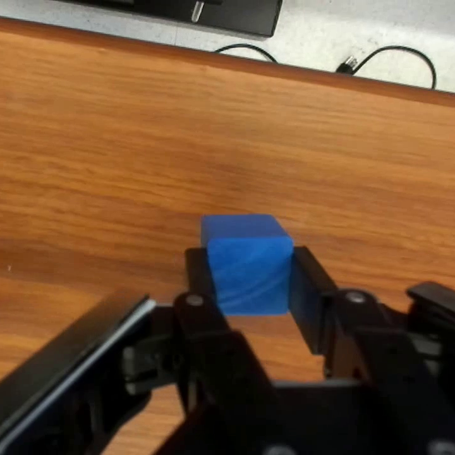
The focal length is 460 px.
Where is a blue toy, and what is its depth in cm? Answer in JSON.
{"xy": [248, 272], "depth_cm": 17.1}
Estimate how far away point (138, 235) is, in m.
0.219
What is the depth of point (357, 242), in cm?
22.2
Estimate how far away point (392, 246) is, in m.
0.223
